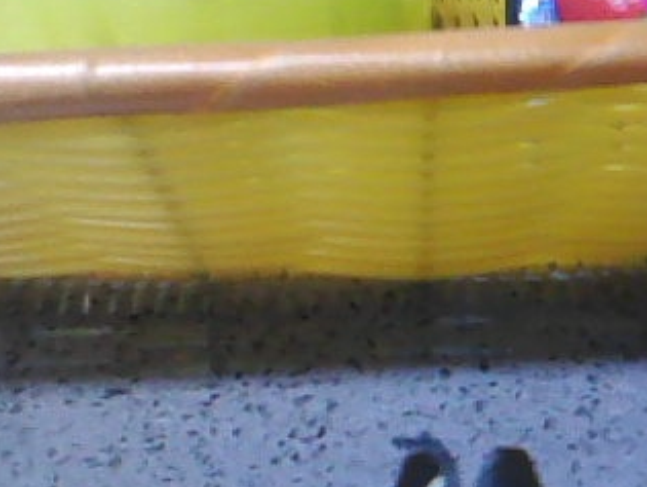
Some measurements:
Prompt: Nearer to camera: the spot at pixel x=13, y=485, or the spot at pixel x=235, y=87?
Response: spot at pixel x=235, y=87

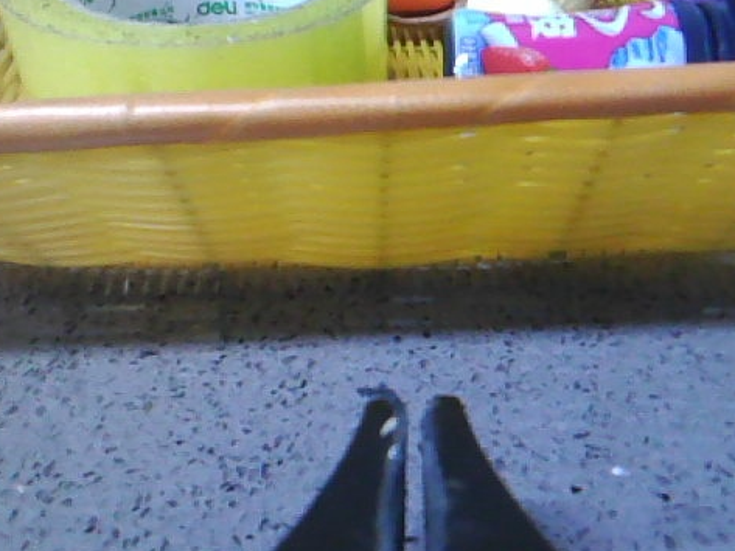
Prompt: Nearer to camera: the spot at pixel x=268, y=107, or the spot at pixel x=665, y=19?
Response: spot at pixel x=268, y=107

